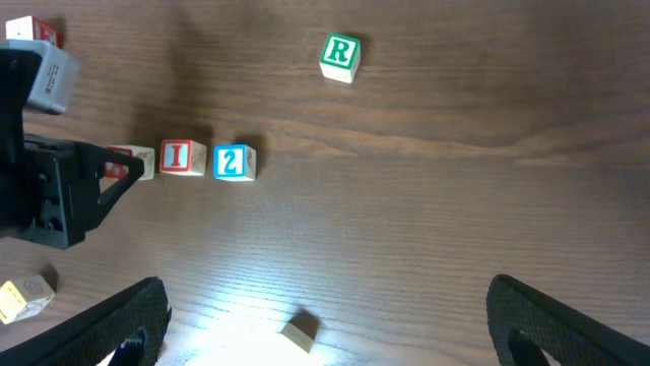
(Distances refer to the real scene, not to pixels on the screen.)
the spot at (315, 302) to the spot at (110, 193) straight line:
0.197m
the spot at (409, 310) depth:
0.291m
measured depth of the spot at (207, 351):
0.312m
line length the spot at (207, 351) to the spot at (205, 322):
0.026m
distance from camera to the spot at (315, 302):
0.303m
the spot at (110, 193) z distance from camera:
0.264m
